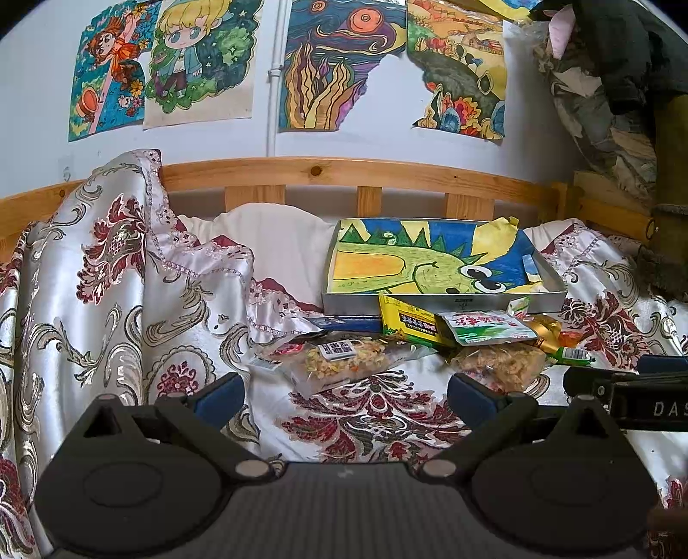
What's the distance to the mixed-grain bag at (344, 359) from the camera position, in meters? 0.282 m.
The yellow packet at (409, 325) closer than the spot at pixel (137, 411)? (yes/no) no
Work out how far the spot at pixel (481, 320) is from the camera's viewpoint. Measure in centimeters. Looks like 31.6 cm.
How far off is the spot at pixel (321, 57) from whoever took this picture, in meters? About 0.521 m from the camera.
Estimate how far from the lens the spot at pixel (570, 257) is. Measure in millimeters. 463 mm from the camera.
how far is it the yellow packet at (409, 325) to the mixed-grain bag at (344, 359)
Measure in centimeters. Roughly 8.8 cm.
